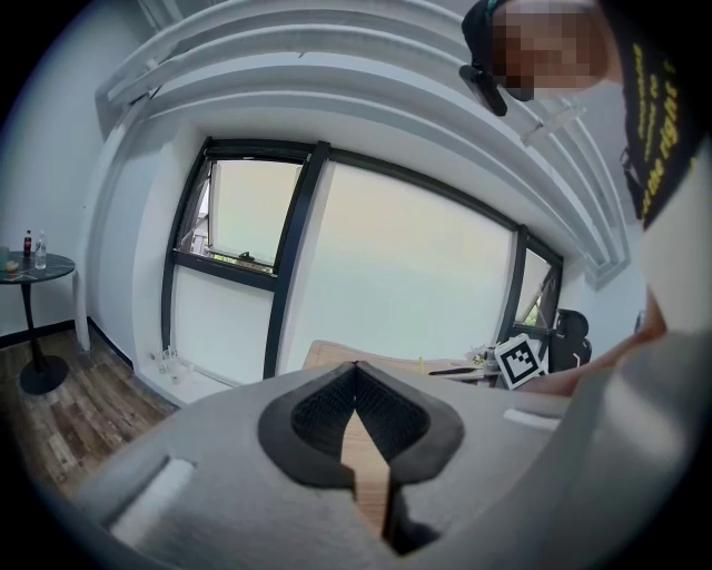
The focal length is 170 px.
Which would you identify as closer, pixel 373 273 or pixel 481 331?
pixel 373 273

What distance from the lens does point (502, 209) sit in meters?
0.982

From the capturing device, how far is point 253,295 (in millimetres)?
933

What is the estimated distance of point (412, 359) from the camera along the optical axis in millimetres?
1085

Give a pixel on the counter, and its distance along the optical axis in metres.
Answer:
[333,354], 0.575 metres

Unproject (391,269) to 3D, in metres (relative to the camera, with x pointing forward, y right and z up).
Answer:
(1.028, 0.213, 0.081)

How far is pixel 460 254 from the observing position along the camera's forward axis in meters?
1.071

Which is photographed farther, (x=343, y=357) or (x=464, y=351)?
(x=464, y=351)

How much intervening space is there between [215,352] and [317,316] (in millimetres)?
809

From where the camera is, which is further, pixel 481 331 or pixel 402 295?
pixel 481 331

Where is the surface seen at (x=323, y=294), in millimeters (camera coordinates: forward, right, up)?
(1000, -201, -69)

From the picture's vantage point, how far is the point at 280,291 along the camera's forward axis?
0.863 metres

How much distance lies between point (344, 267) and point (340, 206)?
379 mm

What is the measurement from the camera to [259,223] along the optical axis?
981 mm

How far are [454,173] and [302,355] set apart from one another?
4.894 ft

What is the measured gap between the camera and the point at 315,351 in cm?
56.9

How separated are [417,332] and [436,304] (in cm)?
22.8

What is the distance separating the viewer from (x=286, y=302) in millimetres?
885
